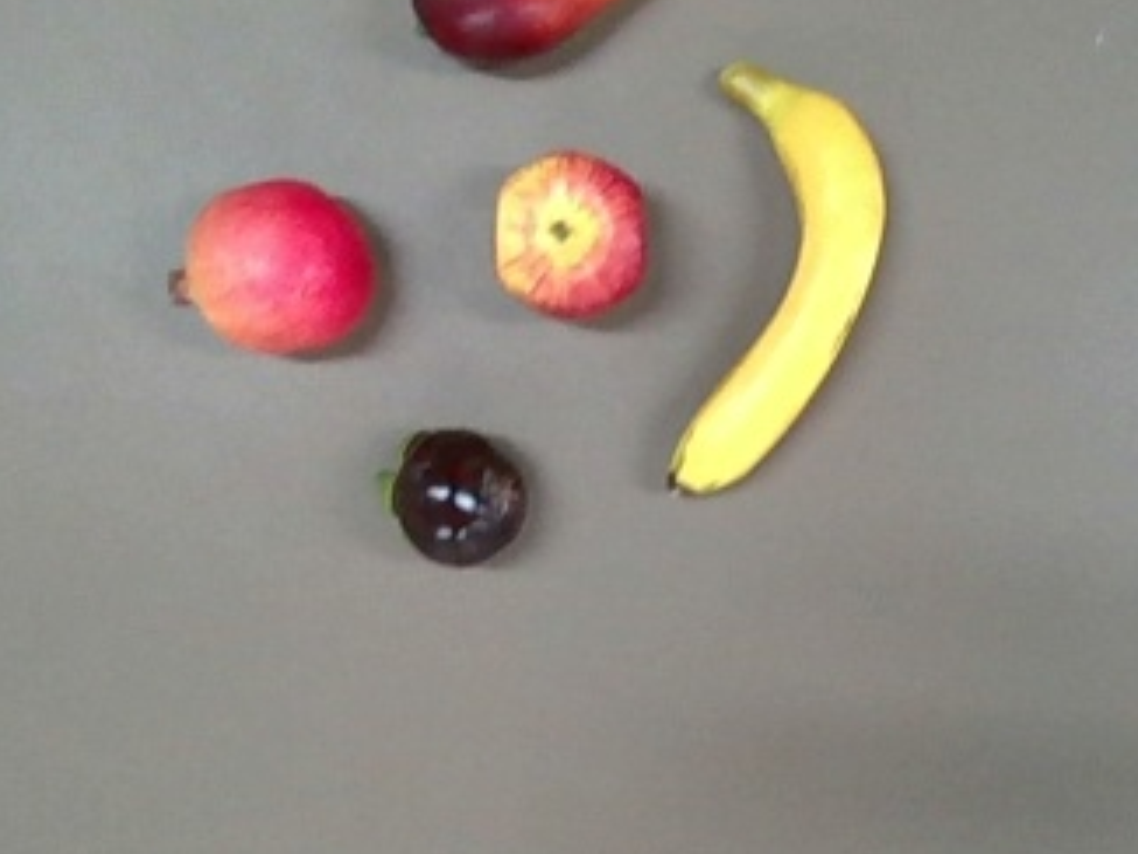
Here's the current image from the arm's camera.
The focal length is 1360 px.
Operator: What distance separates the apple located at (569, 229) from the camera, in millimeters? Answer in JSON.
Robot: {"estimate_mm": 562}
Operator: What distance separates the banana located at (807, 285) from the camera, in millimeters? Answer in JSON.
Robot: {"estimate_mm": 587}
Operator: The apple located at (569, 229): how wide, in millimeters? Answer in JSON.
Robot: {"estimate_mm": 64}
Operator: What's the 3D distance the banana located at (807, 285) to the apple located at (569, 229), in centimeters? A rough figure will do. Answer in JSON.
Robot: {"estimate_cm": 11}
